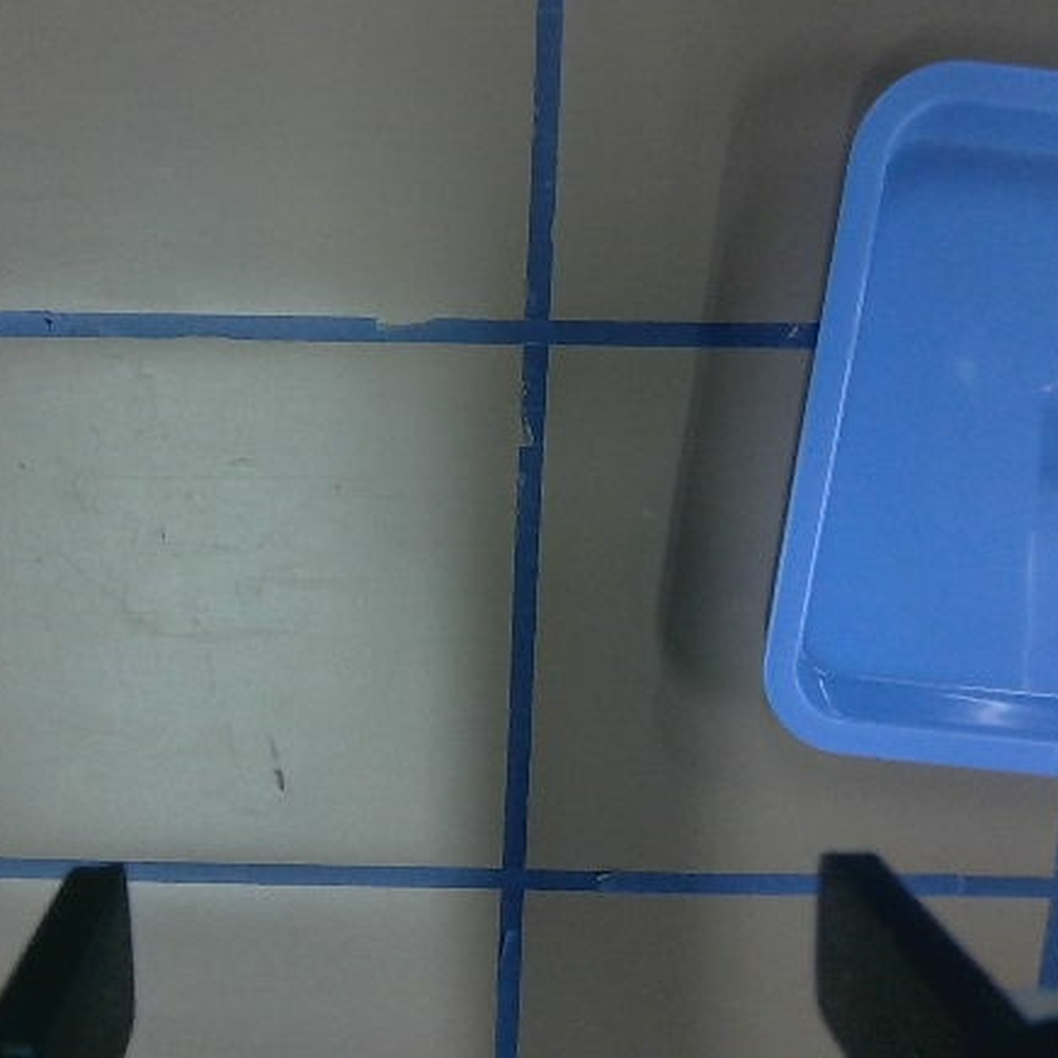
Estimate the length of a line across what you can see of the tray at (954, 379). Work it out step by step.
Physical size ≈ 26.7 cm
Edge pixels: (956, 64), (956, 765)
Apparent size = 765 − 64 = 701 px
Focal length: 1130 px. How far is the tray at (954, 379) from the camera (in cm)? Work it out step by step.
Depth = focal length × physical size / apparent size = 1130 × 26.7 / 701 = 43.0 cm
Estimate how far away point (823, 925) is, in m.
0.143
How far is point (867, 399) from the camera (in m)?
0.450
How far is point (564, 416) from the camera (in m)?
0.456
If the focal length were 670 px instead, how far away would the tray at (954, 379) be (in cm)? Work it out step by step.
Depth = focal length × physical size / apparent size = 670 × 26.7 / 701 = 25.5 cm
